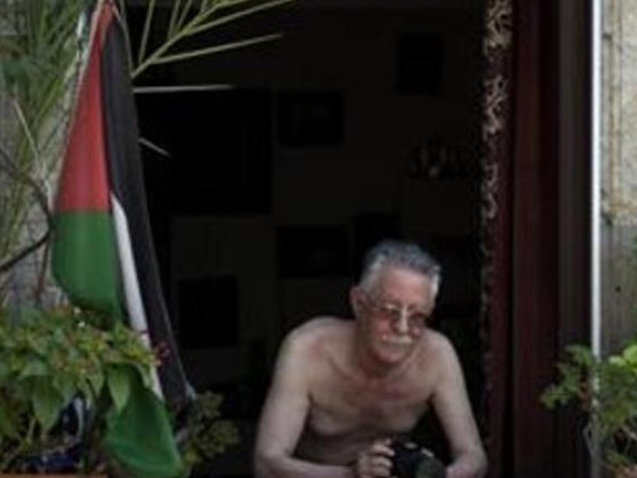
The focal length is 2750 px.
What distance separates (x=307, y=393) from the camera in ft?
25.7

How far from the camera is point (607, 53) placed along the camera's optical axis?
26.0 ft

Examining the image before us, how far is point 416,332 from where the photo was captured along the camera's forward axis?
770cm

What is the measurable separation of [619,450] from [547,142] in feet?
3.33

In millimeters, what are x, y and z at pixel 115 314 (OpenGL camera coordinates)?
(-544, -201, -7404)

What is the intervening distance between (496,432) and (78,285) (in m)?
1.49

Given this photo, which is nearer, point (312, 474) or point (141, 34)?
point (312, 474)

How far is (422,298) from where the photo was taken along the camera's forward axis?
25.1 ft

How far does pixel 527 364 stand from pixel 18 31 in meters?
1.80

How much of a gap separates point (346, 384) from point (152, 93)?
1.94m

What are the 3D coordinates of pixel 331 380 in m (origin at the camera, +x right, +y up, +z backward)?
(0.04, -0.40, -7.85)

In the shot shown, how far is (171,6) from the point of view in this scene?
30.0 ft

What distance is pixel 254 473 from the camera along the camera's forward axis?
799 centimetres

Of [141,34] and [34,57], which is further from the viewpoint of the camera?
[141,34]

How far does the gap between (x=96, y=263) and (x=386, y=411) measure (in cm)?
103

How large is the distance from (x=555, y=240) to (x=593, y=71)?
0.52 m

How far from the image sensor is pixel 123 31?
7.66 metres

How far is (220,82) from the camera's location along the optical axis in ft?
34.5

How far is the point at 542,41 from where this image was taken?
812cm

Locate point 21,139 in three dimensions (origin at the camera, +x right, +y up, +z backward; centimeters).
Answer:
(-82, 27, -761)
